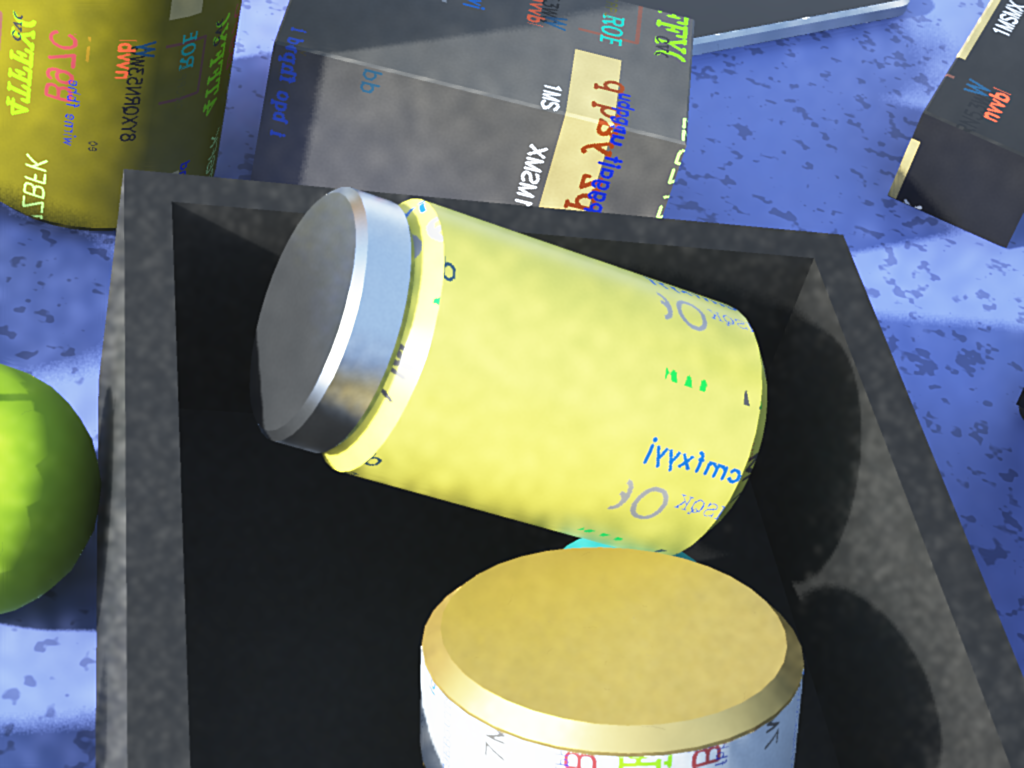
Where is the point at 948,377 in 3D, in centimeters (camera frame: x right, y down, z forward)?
(14.1, -0.2, 66.5)

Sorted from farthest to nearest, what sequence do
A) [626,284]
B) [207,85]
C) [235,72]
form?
[235,72], [207,85], [626,284]

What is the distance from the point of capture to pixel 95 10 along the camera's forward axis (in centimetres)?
56.5

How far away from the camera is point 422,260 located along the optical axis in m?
0.47

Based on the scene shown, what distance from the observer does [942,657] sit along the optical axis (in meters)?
0.48

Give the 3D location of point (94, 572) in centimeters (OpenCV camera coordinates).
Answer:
(-10.7, 4.8, 52.5)

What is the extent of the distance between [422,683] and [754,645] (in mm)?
74

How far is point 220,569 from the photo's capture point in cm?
53.1

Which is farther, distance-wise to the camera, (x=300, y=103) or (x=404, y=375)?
(x=300, y=103)

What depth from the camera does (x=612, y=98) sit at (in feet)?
2.07

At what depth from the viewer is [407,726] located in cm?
50.6

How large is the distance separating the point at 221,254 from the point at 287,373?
0.07 metres

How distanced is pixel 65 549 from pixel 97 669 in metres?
0.03

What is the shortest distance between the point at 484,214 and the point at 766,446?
11.1 centimetres

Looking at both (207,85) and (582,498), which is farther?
(207,85)

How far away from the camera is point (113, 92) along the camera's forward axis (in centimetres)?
58.4

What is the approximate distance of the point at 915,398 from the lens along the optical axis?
653mm
